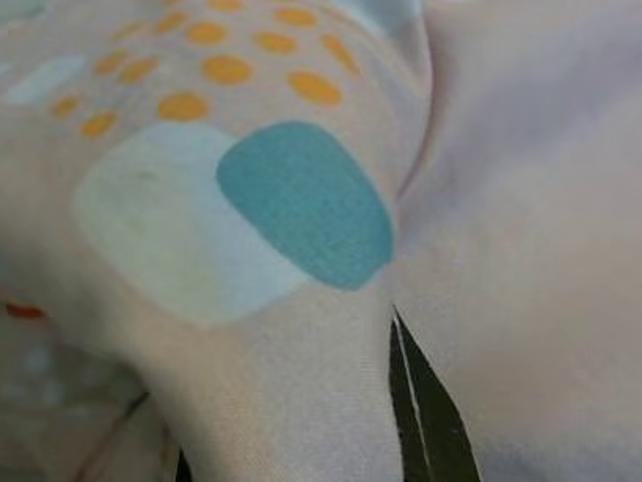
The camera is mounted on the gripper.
the spot at pixel (x=255, y=126) depth estimate (m): 0.072
sensor-to-spot at pixel (x=149, y=142) distance (m): 0.071
the spot at pixel (x=273, y=104) range from camera (m): 0.075
